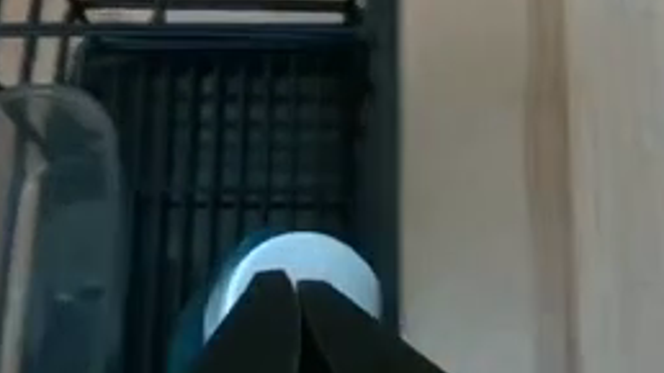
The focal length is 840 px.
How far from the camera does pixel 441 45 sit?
29.5cm

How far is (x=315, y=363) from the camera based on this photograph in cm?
8.5

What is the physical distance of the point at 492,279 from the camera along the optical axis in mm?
269

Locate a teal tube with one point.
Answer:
(307, 253)

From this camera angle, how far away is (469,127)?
0.935 ft

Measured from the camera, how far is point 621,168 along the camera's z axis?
282 millimetres

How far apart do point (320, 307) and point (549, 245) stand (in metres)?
0.191

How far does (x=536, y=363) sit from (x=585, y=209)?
52mm

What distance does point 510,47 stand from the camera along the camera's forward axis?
0.296 m

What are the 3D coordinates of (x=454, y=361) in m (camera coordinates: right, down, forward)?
(0.036, 0.053, 0.260)

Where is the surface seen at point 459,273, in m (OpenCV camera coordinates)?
(0.038, 0.027, 0.269)

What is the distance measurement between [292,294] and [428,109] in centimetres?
19.5

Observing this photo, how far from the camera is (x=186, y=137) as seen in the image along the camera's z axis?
10.12 inches

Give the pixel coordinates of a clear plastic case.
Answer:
[11,276]

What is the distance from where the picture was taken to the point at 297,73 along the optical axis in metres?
0.264
